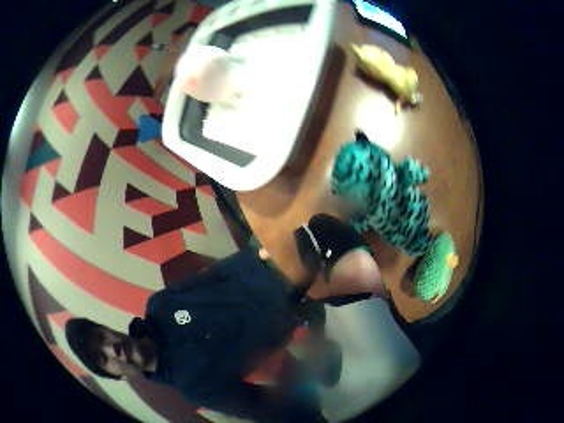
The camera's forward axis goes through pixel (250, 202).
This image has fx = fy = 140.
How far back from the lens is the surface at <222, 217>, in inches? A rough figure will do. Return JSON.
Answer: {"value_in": 66}
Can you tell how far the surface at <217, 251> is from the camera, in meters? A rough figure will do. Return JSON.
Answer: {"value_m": 1.29}
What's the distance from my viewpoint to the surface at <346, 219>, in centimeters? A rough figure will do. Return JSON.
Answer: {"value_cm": 17}
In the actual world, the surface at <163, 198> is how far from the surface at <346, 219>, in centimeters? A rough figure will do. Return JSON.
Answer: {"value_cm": 160}
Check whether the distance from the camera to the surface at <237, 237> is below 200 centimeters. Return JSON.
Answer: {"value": true}
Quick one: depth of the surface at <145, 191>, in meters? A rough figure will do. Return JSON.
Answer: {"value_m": 1.24}
